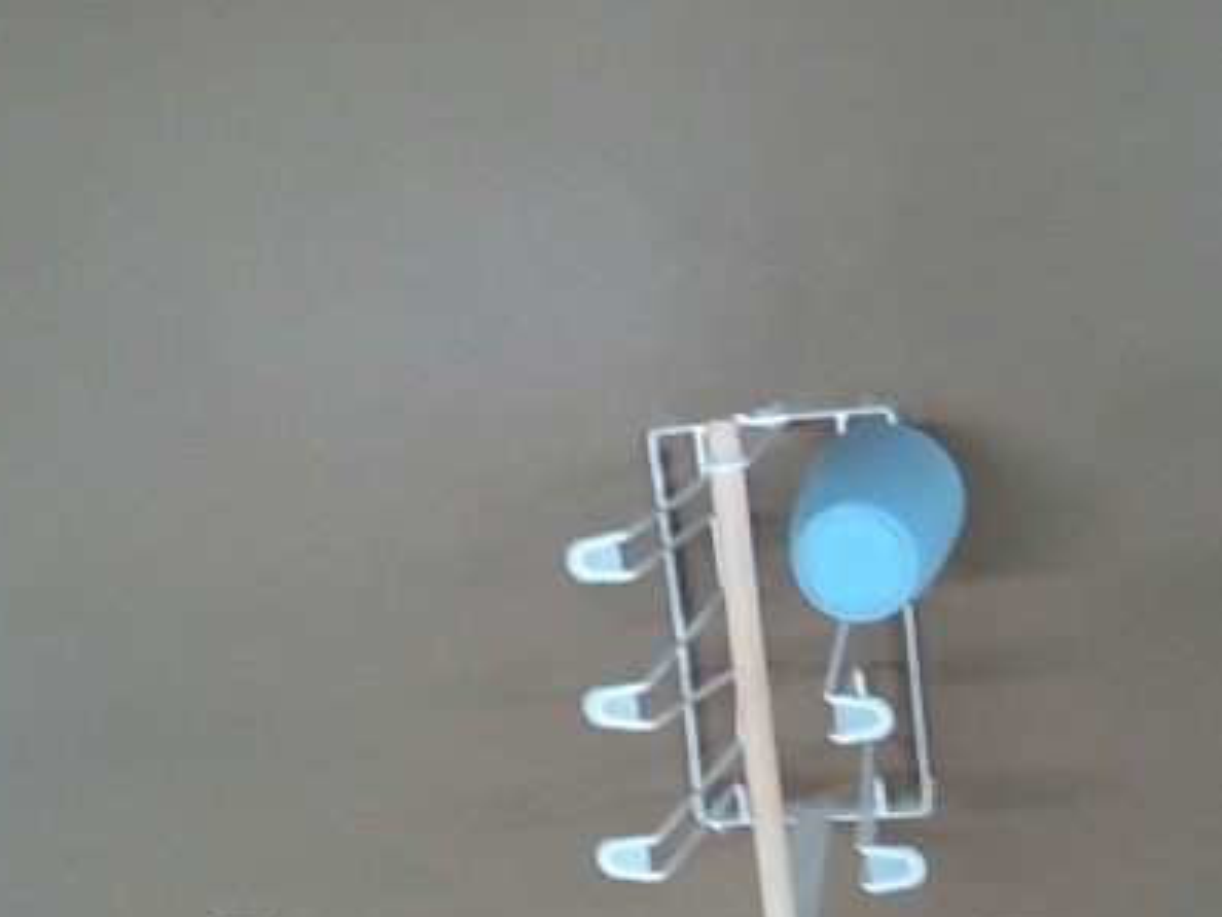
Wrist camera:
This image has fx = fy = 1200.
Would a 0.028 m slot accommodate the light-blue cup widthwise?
No.

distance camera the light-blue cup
About 0.489 m.

